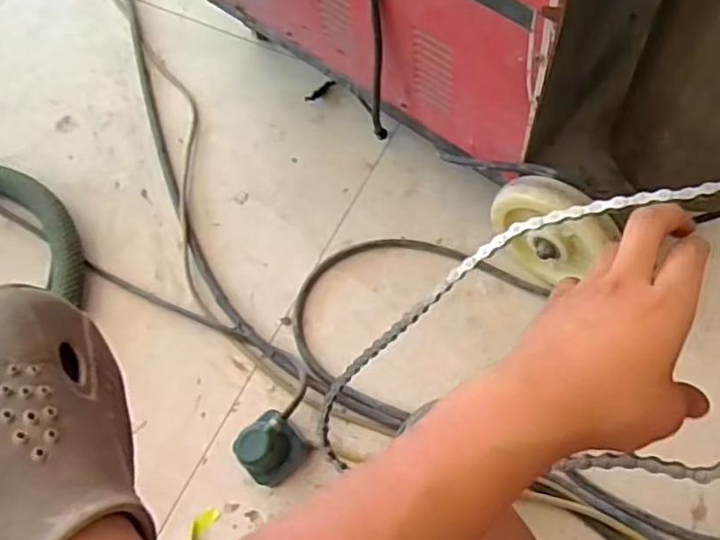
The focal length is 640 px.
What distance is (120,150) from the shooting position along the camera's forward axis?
112.7 centimetres

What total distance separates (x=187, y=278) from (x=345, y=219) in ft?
0.837

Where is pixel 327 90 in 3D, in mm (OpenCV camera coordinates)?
(-54, -314, 1126)

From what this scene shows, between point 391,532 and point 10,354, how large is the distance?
21.4 cm

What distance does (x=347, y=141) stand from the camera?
1076 mm

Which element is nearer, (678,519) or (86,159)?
(678,519)

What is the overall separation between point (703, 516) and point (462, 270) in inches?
23.55

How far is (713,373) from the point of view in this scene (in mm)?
815

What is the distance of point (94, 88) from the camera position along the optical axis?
119.2 cm

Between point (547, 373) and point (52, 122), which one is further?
point (52, 122)

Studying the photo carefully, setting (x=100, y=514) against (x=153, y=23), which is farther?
(x=153, y=23)

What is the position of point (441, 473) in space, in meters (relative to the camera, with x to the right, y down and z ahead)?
(0.031, 0.078, 0.242)

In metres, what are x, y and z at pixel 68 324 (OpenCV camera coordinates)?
(-0.159, 0.030, 0.372)

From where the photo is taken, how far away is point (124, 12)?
126.4 cm

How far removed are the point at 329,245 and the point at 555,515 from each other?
1.658 feet

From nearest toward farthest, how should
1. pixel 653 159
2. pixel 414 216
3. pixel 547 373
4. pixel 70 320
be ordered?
pixel 547 373 → pixel 70 320 → pixel 653 159 → pixel 414 216

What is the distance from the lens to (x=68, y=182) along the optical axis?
1.079 metres

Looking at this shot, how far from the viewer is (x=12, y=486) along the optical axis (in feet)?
0.952

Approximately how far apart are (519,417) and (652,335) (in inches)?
3.23

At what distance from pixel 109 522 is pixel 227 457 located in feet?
2.023

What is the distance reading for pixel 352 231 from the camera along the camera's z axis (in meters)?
1.014

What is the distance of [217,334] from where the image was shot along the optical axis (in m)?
0.946

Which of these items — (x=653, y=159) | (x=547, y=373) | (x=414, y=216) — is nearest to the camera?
(x=547, y=373)
